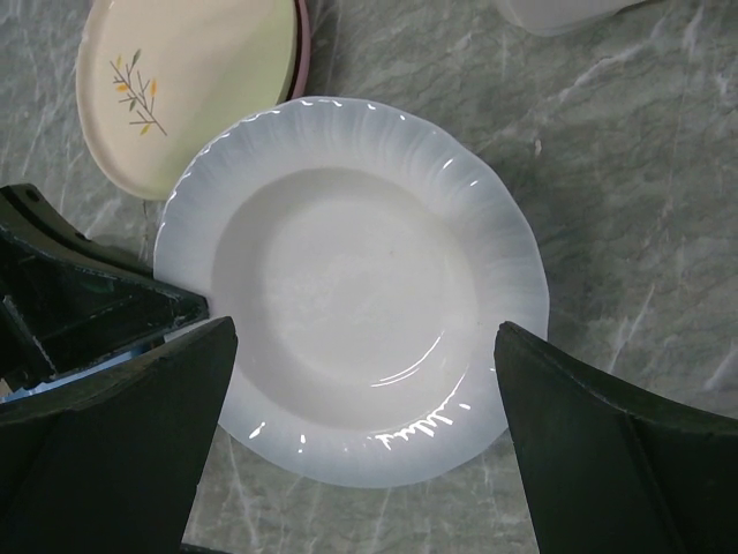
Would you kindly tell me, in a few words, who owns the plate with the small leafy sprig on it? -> The photo can't show that.
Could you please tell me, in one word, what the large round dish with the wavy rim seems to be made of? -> Ceramic
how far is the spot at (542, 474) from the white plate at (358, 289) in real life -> approx 0.171 meters
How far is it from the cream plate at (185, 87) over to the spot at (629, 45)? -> Close to 0.293 meters.
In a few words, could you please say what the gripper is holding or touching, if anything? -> Seemingly the white plate's rim.
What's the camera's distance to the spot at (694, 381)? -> It's 0.232 meters away.
